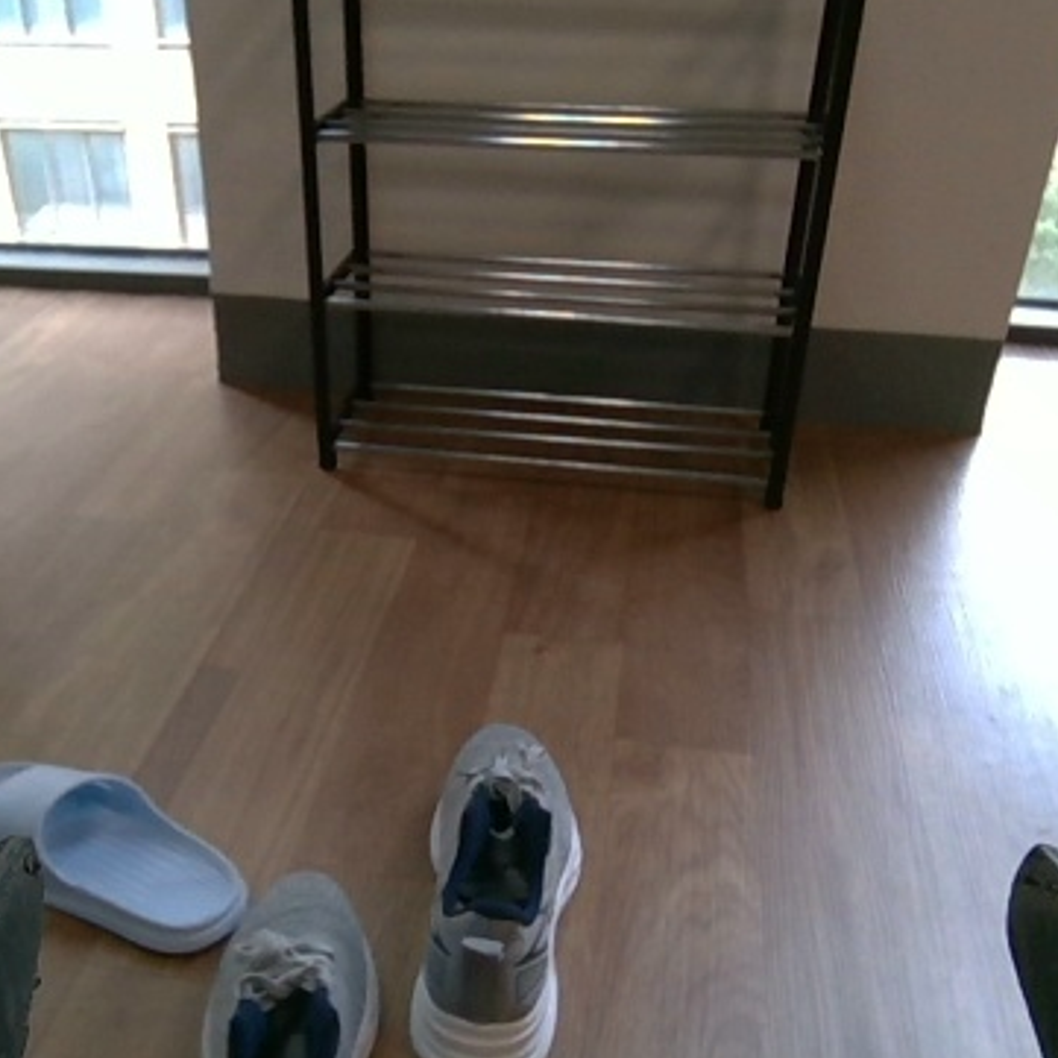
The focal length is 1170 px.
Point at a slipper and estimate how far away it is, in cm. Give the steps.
Position in the image: (121, 866)
Endpoints: (64, 908), (128, 780)
Span in the image = √((128 - 64)² + (908 - 780)²) = 143 px
Physical span ≈ 9.2 cm
Depth = focal length × physical span / span in the image = 1170 × 9.2 / 143 = 75.3 cm
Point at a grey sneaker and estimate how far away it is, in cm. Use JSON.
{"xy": [291, 1018], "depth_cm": 51.8}
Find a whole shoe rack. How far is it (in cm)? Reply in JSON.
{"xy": [388, 417], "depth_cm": 143.4}
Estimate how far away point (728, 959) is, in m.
0.732
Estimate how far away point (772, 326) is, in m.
1.322
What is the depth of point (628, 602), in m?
1.080
